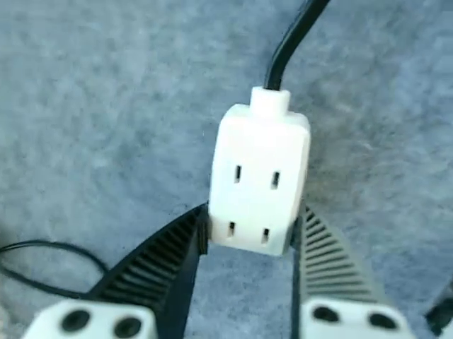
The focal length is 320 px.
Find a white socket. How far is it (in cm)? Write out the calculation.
Position in the image: (261, 170)
Endpoints: (245, 249), (272, 90)
Span in the image = sqrt((272 - 245)^2 + (249 - 90)^2) = 161 px
Physical span ≈ 6.0 cm
Depth = focal length * physical span / span in the image = 320 * 6.0 / 161 = 11.9 cm
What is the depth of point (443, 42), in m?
0.106
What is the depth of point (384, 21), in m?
0.108
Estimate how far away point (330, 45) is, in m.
0.115
